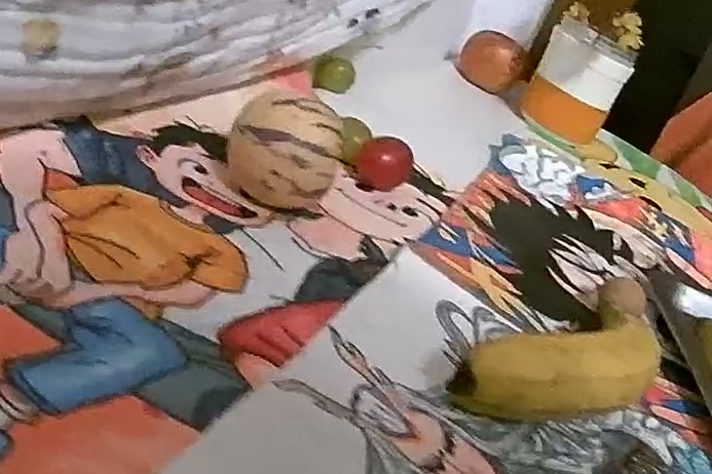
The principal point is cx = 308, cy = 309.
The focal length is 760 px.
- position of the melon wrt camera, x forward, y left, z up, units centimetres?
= (30.5, 0.9, 7.1)
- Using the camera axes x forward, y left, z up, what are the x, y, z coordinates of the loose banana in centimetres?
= (25.1, -8.6, -1.6)
